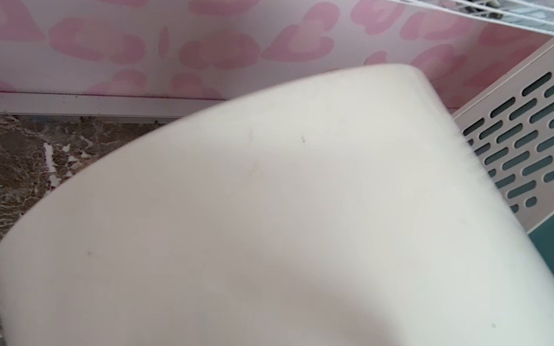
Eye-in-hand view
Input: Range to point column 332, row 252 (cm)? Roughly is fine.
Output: Its depth is about 10 cm.
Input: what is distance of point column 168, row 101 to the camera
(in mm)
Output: Close to 383 mm.
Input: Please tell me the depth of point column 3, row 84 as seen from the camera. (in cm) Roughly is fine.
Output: Point column 3, row 84 sits about 32 cm away.
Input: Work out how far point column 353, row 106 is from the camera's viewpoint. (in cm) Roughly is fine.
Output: Around 12 cm.
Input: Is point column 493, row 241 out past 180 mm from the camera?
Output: no
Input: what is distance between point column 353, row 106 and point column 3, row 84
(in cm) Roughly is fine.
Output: That's roughly 32 cm.
